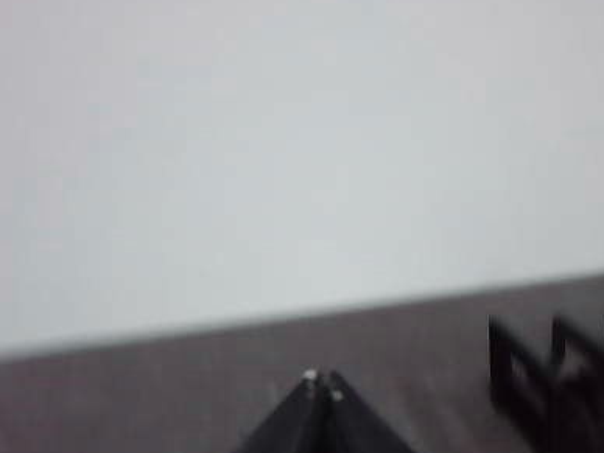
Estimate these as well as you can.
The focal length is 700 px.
> Determine whether the surface at x=587, y=452 is positioned at a distance of less than 0.2 m from the camera.
Options: Yes | No
No
> Depth of the surface at x=438, y=190 from the viewer?
Options: 7.50 m | 1.73 m | 3.61 m | 0.83 m
0.83 m
> From the camera, how far is the surface at x=343, y=136?
Options: 0.81 m | 0.47 m
0.81 m
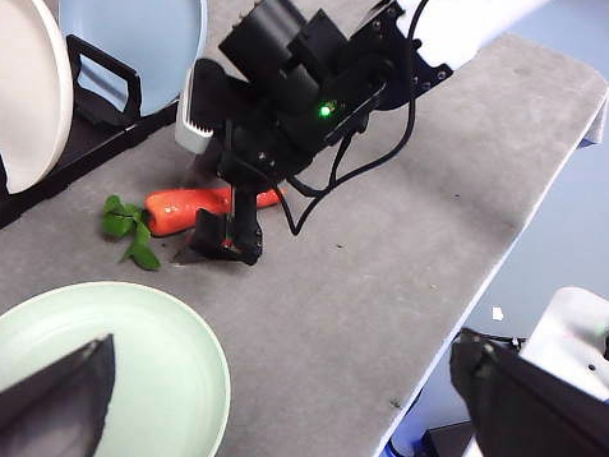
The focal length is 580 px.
> Determine whether the blue plate @ x=130, y=4 is positioned at a distance of less than 0.3 m from the camera.
Options: Yes | No
No
> Depth of the surface at x=293, y=72 from the viewer?
Options: 0.22 m | 0.40 m
0.40 m
> From the camera, how far is the surface at x=384, y=17?
Options: 0.57 m | 0.39 m | 0.27 m | 0.83 m
0.39 m
